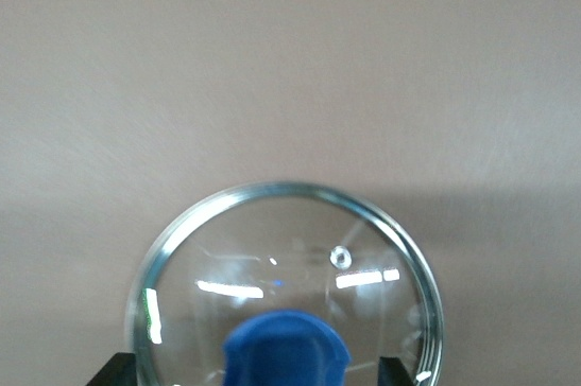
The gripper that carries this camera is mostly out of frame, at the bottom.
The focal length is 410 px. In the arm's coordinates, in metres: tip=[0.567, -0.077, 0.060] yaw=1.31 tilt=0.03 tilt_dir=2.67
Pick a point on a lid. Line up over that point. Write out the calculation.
Lid: pixel (272, 295)
Where the gripper would land: (259, 371)
Offset right in the image: about 0.004 m
Offset up in the image: about 0.019 m
Image right, in the arm's axes = (cos(yaw), sin(yaw)) = (cos(1.31), sin(1.31)) = (0.258, 0.966)
Image up, in the arm's axes = (-sin(yaw), cos(yaw)) = (-0.966, 0.258)
Move = offset right * image right + offset up * image up = 0.004 * (0.258, 0.966) + 0.019 * (-0.966, 0.258) = (-0.017, 0.009) m
Target = tip + move = (0.567, -0.077) + (-0.017, 0.009) = (0.550, -0.068) m
Length of the move = sqrt((-0.017)^2 + 0.009^2) = 0.019 m
Lined up before the move (within 0.02 m)? 0.019 < 0.02, so yes
